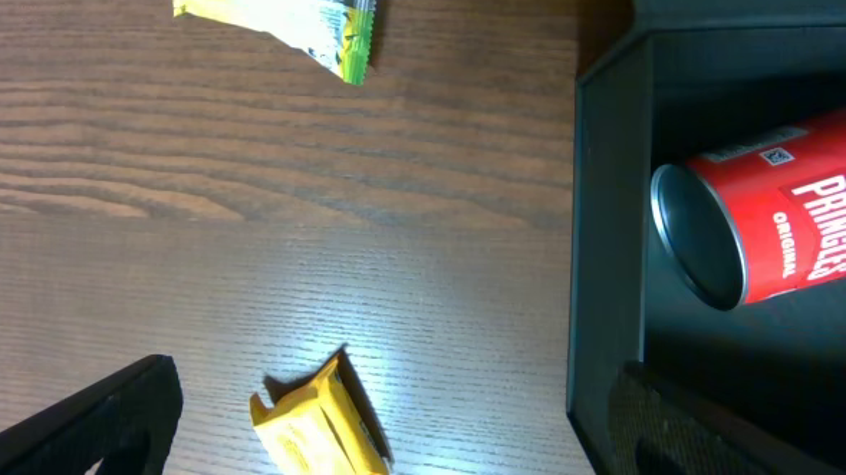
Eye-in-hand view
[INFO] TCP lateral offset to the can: Right 136 millimeters.
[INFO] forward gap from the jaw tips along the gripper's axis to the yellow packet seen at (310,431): 99 millimeters.
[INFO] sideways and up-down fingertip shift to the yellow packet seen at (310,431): Left 41 millimeters, down 137 millimeters.
